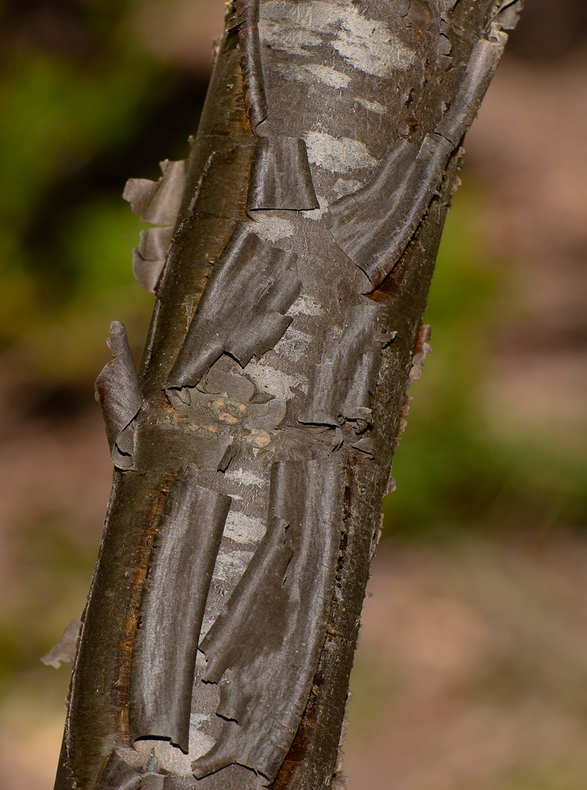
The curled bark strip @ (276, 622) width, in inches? 0.6 inches
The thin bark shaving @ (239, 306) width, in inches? 0.5 inches
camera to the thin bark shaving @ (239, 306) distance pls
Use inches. 6.2 inches
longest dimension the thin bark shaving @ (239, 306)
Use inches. 1.0 inches
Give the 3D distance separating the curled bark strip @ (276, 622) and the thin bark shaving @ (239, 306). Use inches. 1.8 inches
